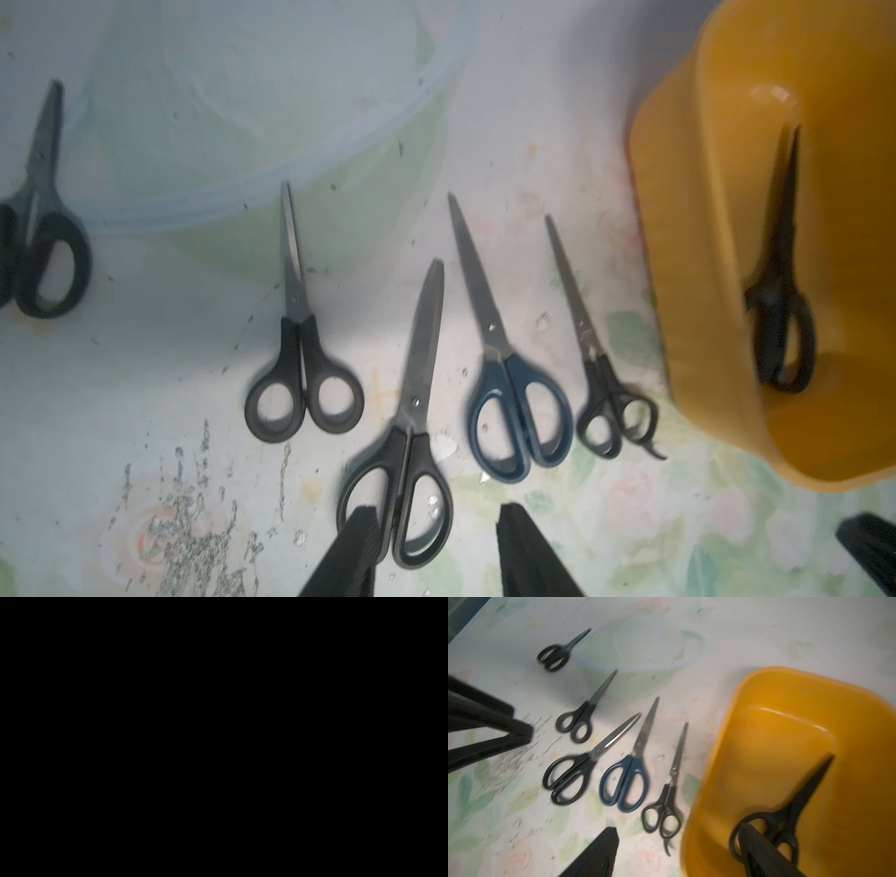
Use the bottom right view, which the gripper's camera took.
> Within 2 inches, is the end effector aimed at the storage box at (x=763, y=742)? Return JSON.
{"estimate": false}
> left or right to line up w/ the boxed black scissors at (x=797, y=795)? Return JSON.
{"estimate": "right"}
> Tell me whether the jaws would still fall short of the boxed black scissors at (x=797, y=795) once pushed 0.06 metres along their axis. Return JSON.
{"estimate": true}
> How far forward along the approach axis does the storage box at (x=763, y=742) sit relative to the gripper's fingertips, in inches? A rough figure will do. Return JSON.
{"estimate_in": 5}
